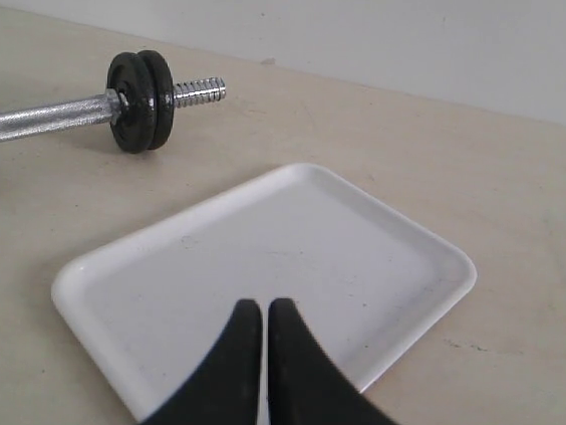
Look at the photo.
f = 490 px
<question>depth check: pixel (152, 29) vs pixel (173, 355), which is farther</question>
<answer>The more distant is pixel (152, 29).</answer>
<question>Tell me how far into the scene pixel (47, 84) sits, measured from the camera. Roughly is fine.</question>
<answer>Somewhere near 23 in.</answer>
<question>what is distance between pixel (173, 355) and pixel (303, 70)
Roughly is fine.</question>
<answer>~19 in</answer>
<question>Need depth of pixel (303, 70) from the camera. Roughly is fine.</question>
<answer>27 in or so.</answer>
